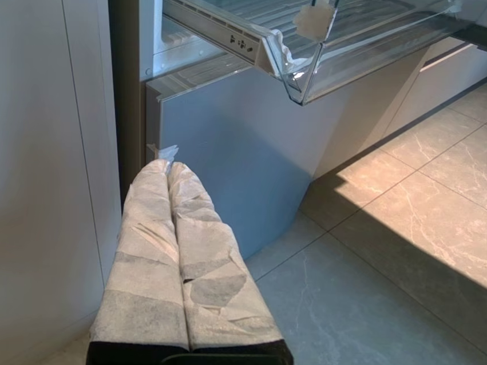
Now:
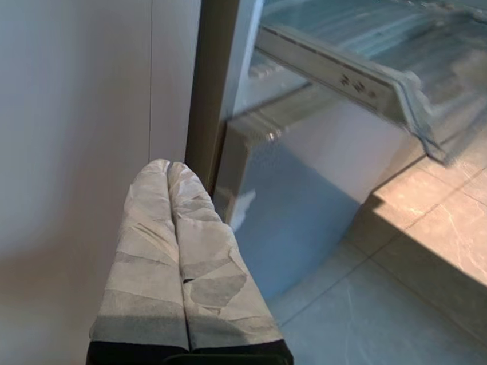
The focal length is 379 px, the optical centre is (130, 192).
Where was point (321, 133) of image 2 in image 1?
[238, 95]
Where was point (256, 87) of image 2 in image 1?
[173, 52]
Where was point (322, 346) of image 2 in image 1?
[276, 310]
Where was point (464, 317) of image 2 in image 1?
[411, 285]
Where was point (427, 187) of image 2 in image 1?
[389, 168]
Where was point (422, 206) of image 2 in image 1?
[381, 186]
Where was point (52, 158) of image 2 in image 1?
out of view
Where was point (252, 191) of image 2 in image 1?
[175, 146]
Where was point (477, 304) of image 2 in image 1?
[424, 272]
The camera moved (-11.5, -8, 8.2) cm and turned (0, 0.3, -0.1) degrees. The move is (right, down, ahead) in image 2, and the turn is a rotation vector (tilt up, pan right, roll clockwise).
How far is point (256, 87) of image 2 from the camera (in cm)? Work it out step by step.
Match in image 1: (173, 52)
Lens distortion: small
Without the rotation = (173, 52) rotated by (0, -0.3, 0.1) degrees = (171, 52)
Parallax in x = 171 - 256 = -85 px
Pixels from centre = 171 - 130 = 41 px
Depth = (focal length * move right - pixels from centre * move ahead) / parallax = (379 * (-11.5) - 41 * 8.2) / (-85) = (-4358.5 - 336.2) / (-85) = -4694.7 / (-85) = 55.2 cm
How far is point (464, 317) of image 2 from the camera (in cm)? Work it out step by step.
Match in image 1: (411, 285)
Lens distortion: too large to triangulate
Estimated depth ≈ 115.4 cm
